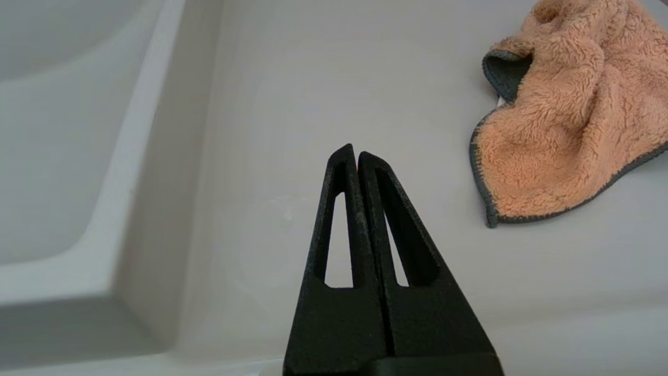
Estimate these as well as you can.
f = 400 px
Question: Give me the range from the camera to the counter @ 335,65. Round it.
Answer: Approximately 29 centimetres.

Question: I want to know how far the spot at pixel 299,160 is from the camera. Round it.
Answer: It's 25 centimetres away.

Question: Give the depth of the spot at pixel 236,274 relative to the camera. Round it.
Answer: 21 centimetres or so.

